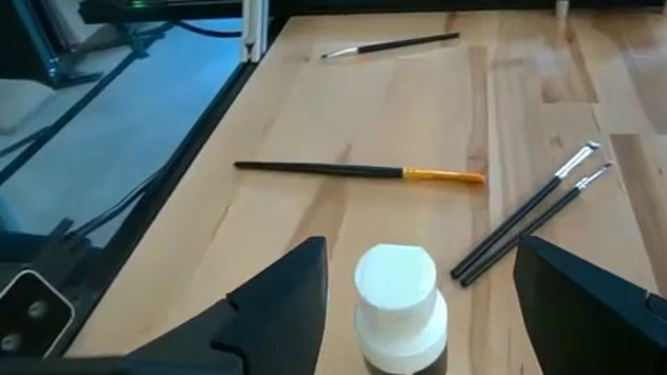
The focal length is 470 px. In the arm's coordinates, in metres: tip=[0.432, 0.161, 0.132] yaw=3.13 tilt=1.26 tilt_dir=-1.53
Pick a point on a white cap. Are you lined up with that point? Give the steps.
White cap: at (396, 267)
Going straight down, the gripper lands: below the image
Offset right in the image ≈ -0.012 m
Offset up in the image ≈ 0.026 m
Image right, in the arm's axes = (cos(yaw), sin(yaw)) = (cos(3.13), sin(3.13)) = (-1.000, 0.012)
Image up, in the arm's axes = (-sin(yaw), cos(yaw)) = (-0.012, -1.000)
Move = offset right × image right + offset up × image up = -0.012 × (-1.000, 0.012) + 0.026 × (-0.012, -1.000) = (0.012, -0.026) m
New position = tip + move = (0.432, 0.161) + (0.012, -0.026) = (0.444, 0.135) m
Length of the move = √(0.012² + (-0.026)²) = 0.029 m
Lined up (within 0.02 m)? 0.029 ≥ 0.02, so no
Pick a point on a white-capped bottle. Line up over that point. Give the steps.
White-capped bottle: at (401, 311)
Going straight down, the gripper lands: below the image
Offset right in the image ≈ -0.011 m
Offset up in the image ≈ 0.011 m
Image right, in the arm's axes = (cos(yaw), sin(yaw)) = (cos(3.13), sin(3.13)) = (-1.000, 0.012)
Image up, in the arm's axes = (-sin(yaw), cos(yaw)) = (-0.012, -1.000)
Move = offset right × image right + offset up × image up = -0.011 × (-1.000, 0.012) + 0.011 × (-0.012, -1.000) = (0.011, -0.011) m
New position = tip + move = (0.432, 0.161) + (0.011, -0.011) = (0.443, 0.150) m
Length of the move = √(0.011² + (-0.011)²) = 0.016 m
Lined up already (within 0.02 m)? 0.016 < 0.02, so yes
